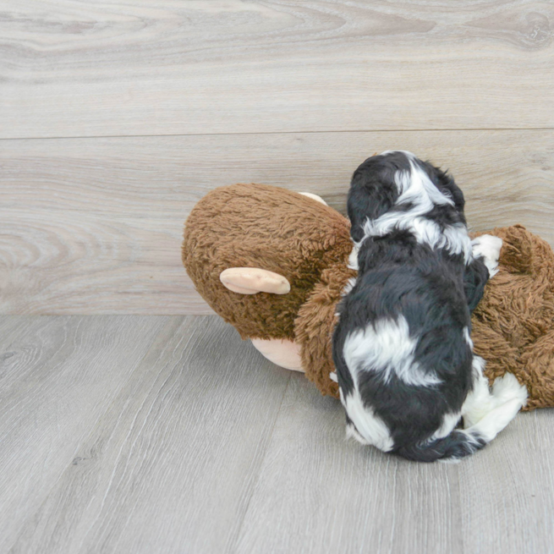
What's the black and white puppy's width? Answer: Best guess: 11.8 centimeters.
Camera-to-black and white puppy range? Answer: It's 60.6 centimeters away.
